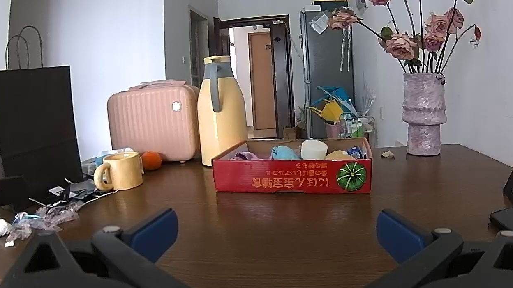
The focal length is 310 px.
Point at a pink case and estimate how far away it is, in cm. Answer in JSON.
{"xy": [155, 115], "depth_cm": 88.4}
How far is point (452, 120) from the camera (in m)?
1.03
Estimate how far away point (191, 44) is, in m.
3.91
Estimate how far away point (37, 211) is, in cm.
47.9
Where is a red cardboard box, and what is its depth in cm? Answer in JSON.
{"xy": [232, 175], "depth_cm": 63.0}
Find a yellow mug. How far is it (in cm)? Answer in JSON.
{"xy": [123, 169], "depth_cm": 67.0}
